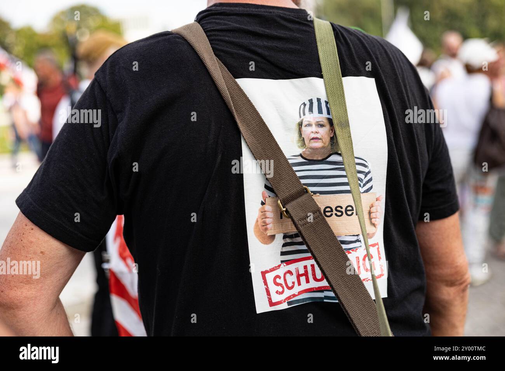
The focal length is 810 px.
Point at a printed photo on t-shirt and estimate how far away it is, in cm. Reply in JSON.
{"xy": [321, 179], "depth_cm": 102.6}
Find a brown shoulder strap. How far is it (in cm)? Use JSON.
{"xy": [291, 191], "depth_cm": 99.0}
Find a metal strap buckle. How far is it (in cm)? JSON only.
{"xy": [284, 208], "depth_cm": 98.4}
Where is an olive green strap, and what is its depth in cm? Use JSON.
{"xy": [344, 138], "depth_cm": 103.0}
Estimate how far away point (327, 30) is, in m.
1.063
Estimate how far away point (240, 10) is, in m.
1.039
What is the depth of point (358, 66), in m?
1.069
